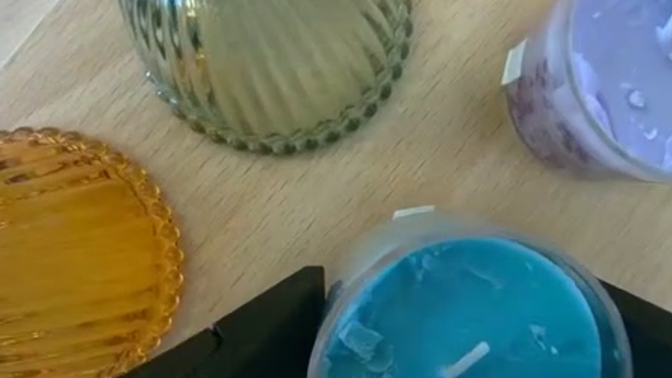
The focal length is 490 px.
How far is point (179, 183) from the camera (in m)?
0.135
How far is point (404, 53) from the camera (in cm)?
13.8
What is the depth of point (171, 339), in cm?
13.6
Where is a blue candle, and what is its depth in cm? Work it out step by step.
Pixel: (462, 369)
Edge pixels: (326, 353), (600, 353)
Apparent size = 600 − 326 = 274 px
Physical size ≈ 4.7 cm
Depth = focal length × physical size / apparent size = 490 × 4.7 / 274 = 8.4 cm
